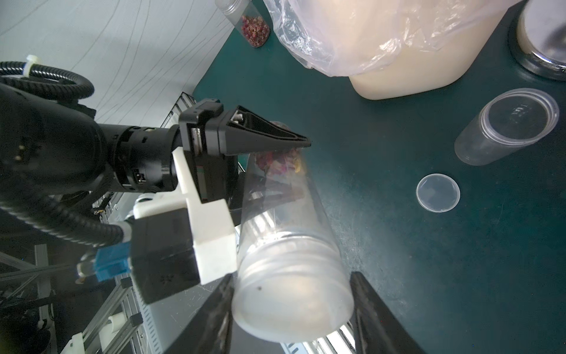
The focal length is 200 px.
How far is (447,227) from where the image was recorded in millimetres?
300

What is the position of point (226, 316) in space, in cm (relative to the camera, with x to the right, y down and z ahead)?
(-2.6, 5.5, 8.1)

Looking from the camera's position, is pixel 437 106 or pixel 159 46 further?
pixel 159 46

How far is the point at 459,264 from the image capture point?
28.7 cm

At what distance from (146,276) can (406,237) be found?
347 mm

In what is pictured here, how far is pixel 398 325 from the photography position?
66mm

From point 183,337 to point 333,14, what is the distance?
0.218m

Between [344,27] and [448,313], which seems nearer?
[344,27]

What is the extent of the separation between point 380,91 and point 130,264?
364 millimetres

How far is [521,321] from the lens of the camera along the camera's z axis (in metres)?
0.252

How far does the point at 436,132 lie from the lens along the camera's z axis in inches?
12.77

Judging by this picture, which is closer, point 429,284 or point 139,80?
point 429,284

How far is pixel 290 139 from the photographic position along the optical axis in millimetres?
172

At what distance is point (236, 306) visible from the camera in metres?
0.082

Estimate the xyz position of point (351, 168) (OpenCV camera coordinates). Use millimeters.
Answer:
(116, -6, 377)

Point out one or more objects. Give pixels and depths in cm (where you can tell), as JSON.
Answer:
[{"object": "loose lid", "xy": [438, 191], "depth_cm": 30.9}, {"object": "tall clear jar", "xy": [276, 215]}, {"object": "empty open jar", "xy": [505, 129], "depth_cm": 21.3}]

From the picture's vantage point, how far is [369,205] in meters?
0.353

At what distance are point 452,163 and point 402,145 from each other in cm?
7.5
